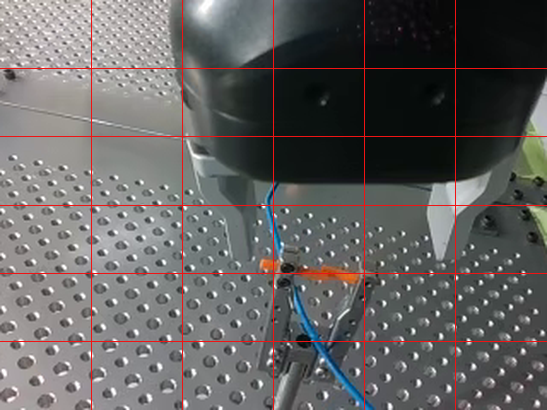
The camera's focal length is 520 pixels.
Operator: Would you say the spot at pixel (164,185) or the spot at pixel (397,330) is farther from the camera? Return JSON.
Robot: {"answer": "spot at pixel (164,185)"}
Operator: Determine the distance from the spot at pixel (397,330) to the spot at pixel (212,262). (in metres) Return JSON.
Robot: {"answer_m": 0.139}
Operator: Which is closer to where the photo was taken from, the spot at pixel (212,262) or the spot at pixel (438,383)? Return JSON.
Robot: {"answer": "spot at pixel (438,383)"}
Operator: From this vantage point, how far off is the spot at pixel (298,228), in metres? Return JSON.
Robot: {"answer_m": 0.415}
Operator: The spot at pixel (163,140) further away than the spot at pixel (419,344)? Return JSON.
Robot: {"answer": true}
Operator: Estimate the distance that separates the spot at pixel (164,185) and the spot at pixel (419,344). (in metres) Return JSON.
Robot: {"answer_m": 0.234}
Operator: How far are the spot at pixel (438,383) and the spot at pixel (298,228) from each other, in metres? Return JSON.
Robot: {"answer_m": 0.157}
